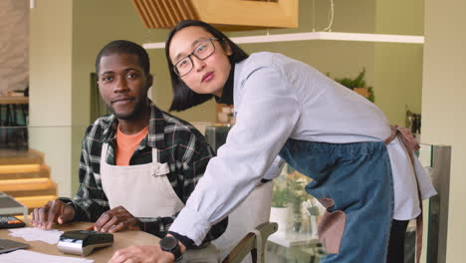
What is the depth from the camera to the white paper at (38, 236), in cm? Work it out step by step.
Edge pixels: (8, 229), (61, 234)
Physical size parallel to the image plane ≈ 16.7 cm
Apparent size = √((61 − 8)² + (234 − 229)²) = 53 px
Focal length ≈ 660 px
Depth = focal length × physical size / apparent size = 660 × 16.7 / 53 = 208.0 cm
